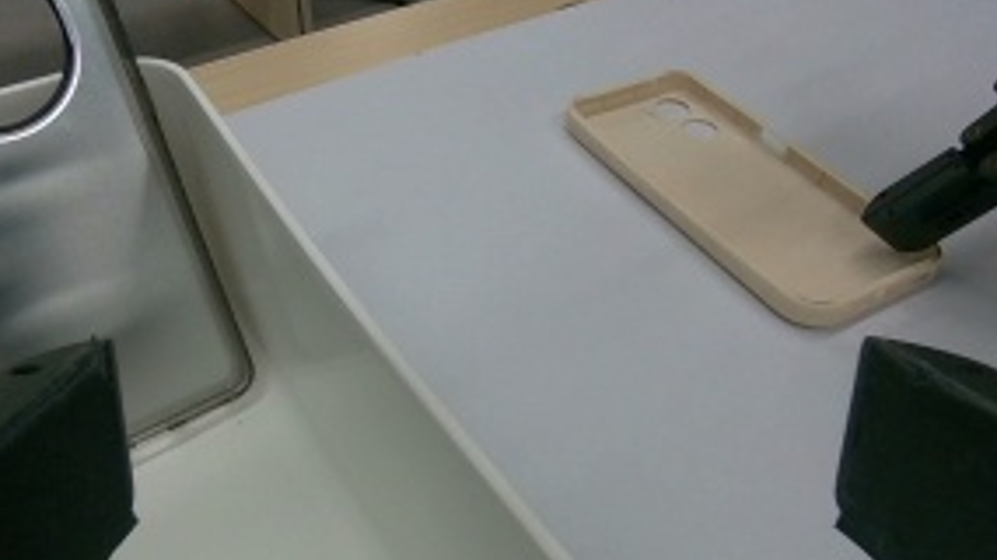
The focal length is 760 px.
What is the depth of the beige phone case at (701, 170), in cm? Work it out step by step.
Physical size ~ 17.2 cm
Edges: (594, 95), (889, 302)
Size in pixels = sqrt((889 - 594)**2 + (302 - 95)**2) = 360 px
Depth = focal length * physical size / size in pixels = 760 * 17.2 / 360 = 36.3 cm
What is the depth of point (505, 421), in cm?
25.9
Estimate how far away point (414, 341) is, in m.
0.285
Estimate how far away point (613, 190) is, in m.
0.350
